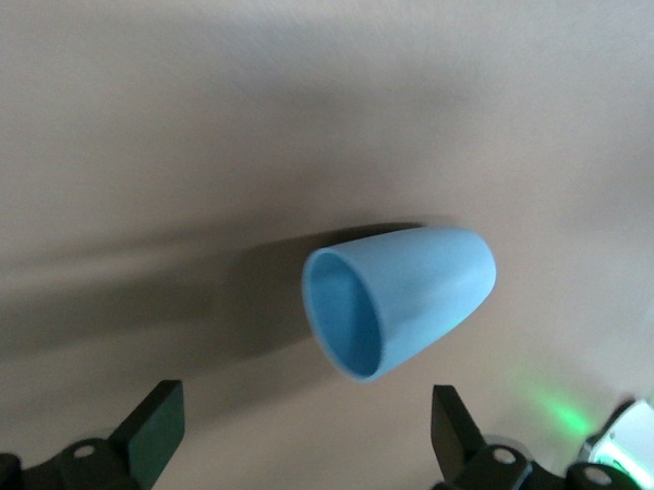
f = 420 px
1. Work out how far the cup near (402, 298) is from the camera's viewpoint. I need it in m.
About 0.201 m
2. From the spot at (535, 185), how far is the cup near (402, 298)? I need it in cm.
About 19.7 cm
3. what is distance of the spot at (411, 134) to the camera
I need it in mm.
About 252 mm
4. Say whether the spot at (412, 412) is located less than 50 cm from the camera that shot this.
Yes
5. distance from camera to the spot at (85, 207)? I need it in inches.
About 7.2 in
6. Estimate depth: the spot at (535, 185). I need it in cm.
About 33.1 cm
